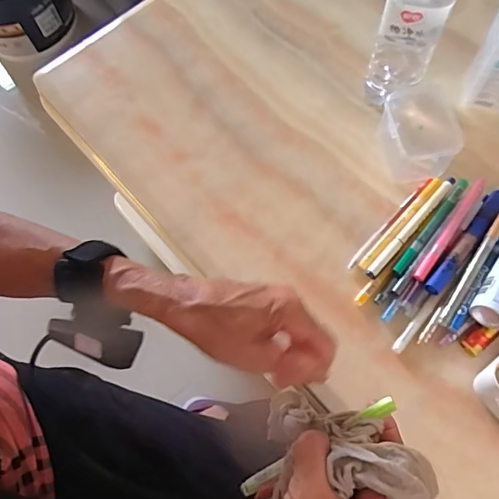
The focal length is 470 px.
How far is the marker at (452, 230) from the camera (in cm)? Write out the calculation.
Edges: (482, 181), (417, 281)
True size across the line of sight ≈ 12.2 cm
Size in the image = √((482 - 417)² + (281 - 181)²) = 119 px
Depth = focal length × true size / size in the image = 470 × 12.2 / 119 = 48.2 cm
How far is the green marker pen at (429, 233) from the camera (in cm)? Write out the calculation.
Edges: (466, 180), (394, 276)
True size across the line of sight ≈ 12.5 cm
Size in the image = √((466 - 394)² + (276 - 180)²) = 120 px
Depth = focal length × true size / size in the image = 470 × 12.5 / 120 = 49.0 cm
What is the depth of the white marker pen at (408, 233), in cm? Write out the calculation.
Edges: (450, 180), (368, 275)
True size across the line of sight ≈ 13.0 cm
Size in the image = √((450 - 368)² + (275 - 180)²) = 125 px
Depth = focal length × true size / size in the image = 470 × 13.0 / 125 = 48.9 cm
